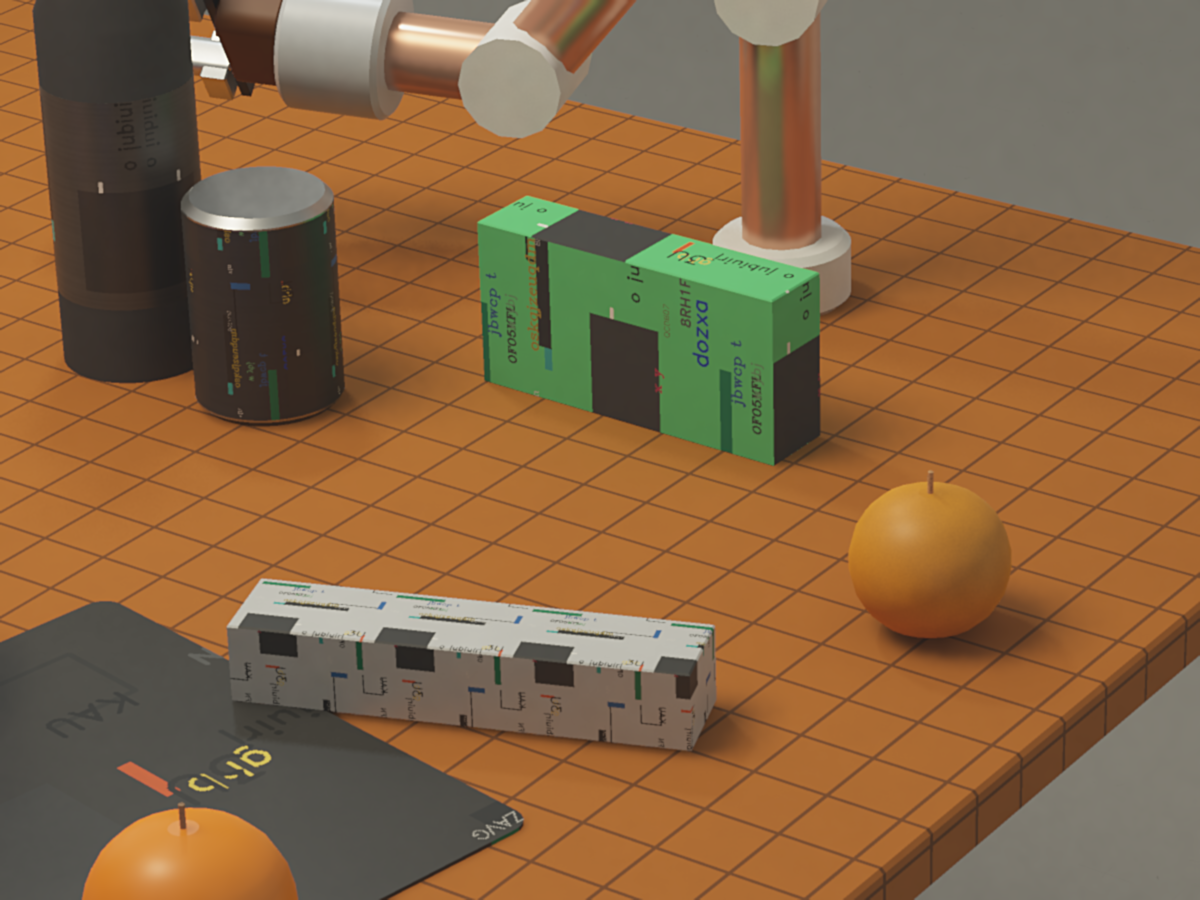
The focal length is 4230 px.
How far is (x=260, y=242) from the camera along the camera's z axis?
202.1 cm

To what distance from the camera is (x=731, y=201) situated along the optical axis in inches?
90.82

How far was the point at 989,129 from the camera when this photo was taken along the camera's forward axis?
460.7cm

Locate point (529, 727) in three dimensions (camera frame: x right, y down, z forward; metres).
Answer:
(-0.030, 0.117, 1.784)

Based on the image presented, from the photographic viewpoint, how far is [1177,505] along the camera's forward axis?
1.965 meters

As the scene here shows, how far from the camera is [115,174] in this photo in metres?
2.067

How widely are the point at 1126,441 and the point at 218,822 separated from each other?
0.610 m

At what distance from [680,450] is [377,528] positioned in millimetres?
160

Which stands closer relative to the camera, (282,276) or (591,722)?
(591,722)

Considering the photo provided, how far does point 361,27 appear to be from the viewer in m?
2.161

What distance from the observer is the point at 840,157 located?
14.917 ft

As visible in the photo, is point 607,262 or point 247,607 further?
point 607,262

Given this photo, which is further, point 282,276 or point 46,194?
point 46,194

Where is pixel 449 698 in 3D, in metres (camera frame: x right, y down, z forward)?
(-0.064, 0.105, 1.788)

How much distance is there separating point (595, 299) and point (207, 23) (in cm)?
61.9

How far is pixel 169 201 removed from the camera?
82.03 inches

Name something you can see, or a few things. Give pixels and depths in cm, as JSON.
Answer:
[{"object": "can", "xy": [263, 295], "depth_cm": 203.3}]

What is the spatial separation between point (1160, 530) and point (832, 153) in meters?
2.639
